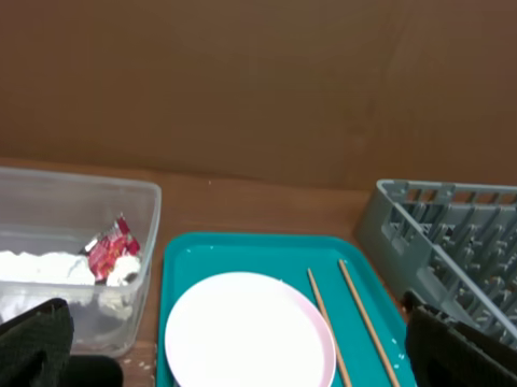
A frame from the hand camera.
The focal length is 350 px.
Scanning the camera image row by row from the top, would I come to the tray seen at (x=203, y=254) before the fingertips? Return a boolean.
True.
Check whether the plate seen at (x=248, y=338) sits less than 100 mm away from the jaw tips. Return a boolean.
False
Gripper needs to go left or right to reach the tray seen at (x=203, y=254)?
Left.
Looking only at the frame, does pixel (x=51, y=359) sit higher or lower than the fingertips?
Lower.
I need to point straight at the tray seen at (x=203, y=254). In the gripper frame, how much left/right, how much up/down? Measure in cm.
Left: 6 cm, down: 23 cm.
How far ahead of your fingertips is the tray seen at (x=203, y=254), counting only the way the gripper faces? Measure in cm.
35 cm.
